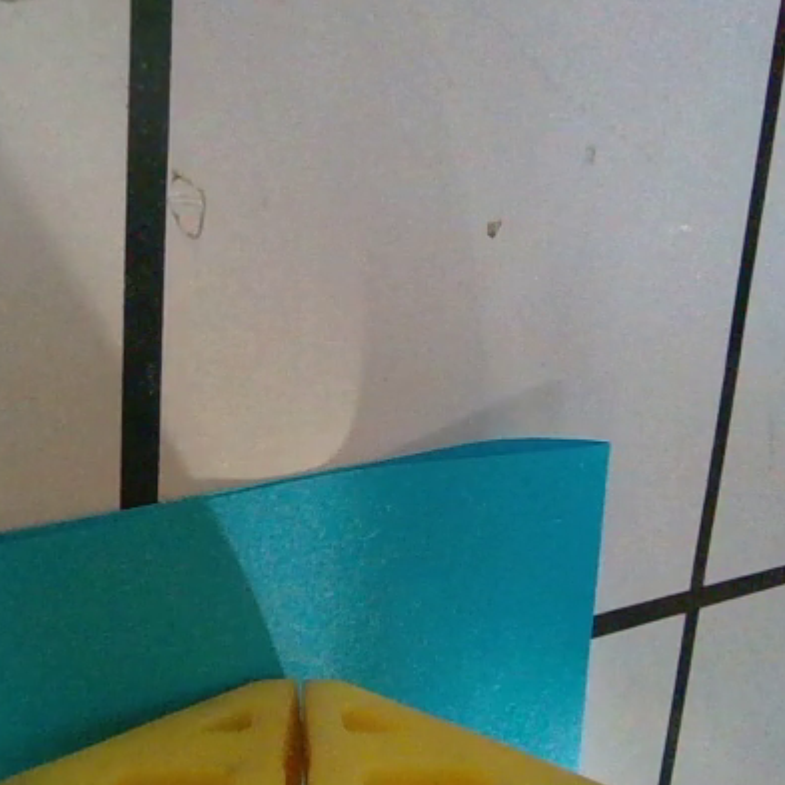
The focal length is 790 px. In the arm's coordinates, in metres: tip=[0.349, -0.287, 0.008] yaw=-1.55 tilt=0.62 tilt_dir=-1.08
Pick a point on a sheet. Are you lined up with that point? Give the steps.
Sheet: at (48, 644)
Spot straight below the gripper: (293, 716)
Offset right in the image ~ -0.029 m
Offset up in the image ~ 0.018 m
Image right, in the arm's axes = (cos(yaw), sin(yaw)) = (cos(-1.55), sin(-1.55)) = (0.021, -1.000)
Image up, in the arm's axes = (-sin(yaw), cos(yaw)) = (1.000, 0.021)
Move = offset right * image right + offset up * image up = -0.029 * (0.021, -1.000) + 0.018 * (1.000, 0.021) = (0.017, 0.029) m
Goal = tip + move = (0.349, -0.287) + (0.017, 0.029) = (0.366, -0.258) m
Length of the move = sqrt(0.017**2 + 0.029**2) = 0.034 m
Lined up (within 0.02 m)? 0.034 >= 0.02, so no
